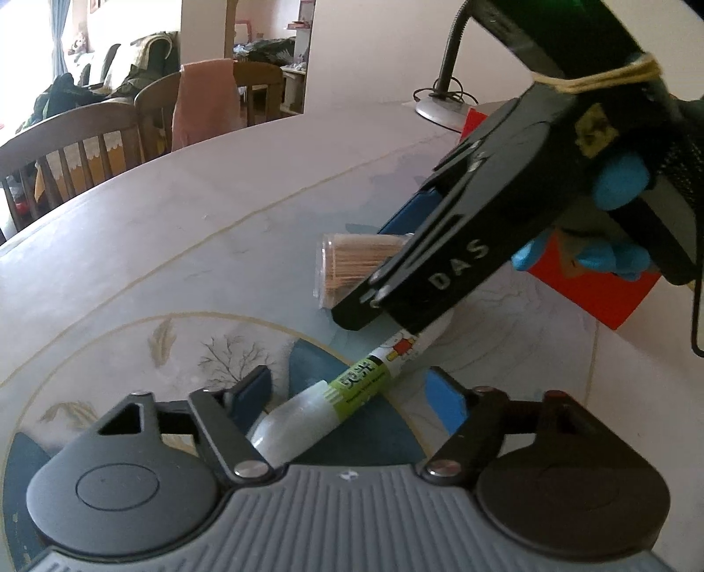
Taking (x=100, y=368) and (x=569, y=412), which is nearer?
(x=569, y=412)

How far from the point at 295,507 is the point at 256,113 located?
1042mm

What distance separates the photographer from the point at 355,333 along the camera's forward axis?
0.612 feet

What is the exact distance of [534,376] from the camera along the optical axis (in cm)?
18.0

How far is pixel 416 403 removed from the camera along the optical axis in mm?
160

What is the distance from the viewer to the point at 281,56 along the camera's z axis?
2573 millimetres

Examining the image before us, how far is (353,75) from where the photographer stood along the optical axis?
82.7cm

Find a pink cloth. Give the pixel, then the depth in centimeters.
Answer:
(204, 101), 66.0 centimeters

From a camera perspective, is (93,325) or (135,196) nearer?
(93,325)

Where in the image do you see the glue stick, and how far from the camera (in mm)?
(347, 387), 144 mm

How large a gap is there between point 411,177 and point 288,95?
302.4 centimetres

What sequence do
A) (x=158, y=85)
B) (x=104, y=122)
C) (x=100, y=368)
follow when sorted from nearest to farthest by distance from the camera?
(x=100, y=368)
(x=104, y=122)
(x=158, y=85)

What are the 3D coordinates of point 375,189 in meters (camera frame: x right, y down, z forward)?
(0.025, -0.099, 0.304)

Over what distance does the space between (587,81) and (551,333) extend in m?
0.189

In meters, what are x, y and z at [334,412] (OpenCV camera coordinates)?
(-0.006, 0.052, 0.138)

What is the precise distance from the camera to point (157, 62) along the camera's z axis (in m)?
1.148

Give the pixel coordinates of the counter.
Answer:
[176, 220]

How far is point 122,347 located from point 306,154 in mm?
274

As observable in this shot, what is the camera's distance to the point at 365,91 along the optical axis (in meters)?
0.840

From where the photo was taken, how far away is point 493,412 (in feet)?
0.274
